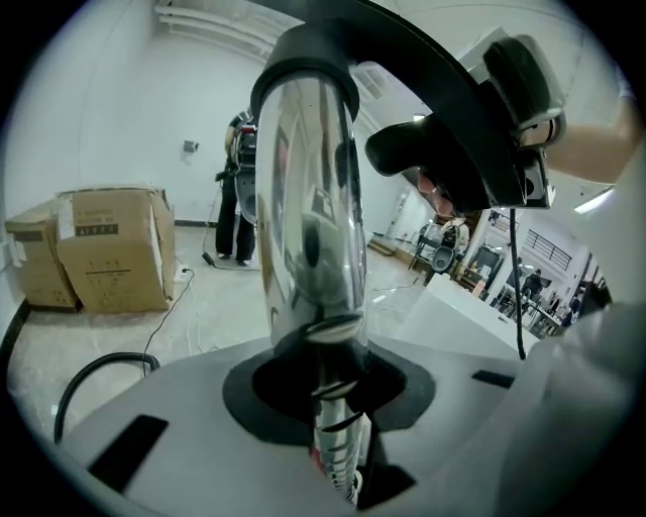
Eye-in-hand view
The range from the camera to the shiny chrome vacuum wand located at x=308, y=233 is 0.06 m.
The estimated depth of the spot at x=209, y=203 from the camera is 1.70 m.
The nearer to the camera, of the spot at x=419, y=324 and the spot at x=393, y=194, is the spot at x=419, y=324.
The actual distance between the shiny chrome vacuum wand located at x=308, y=233 and the spot at x=193, y=273 is close to 1.37 m.
In the real scene, the spot at x=393, y=194 and the spot at x=388, y=325 are separated by 4.35 m, point to point.
From the viewpoint of this photo, the spot at x=238, y=247 is 1.34 m away.
The camera sees the spot at x=193, y=273 at a depth of 0.97 m.
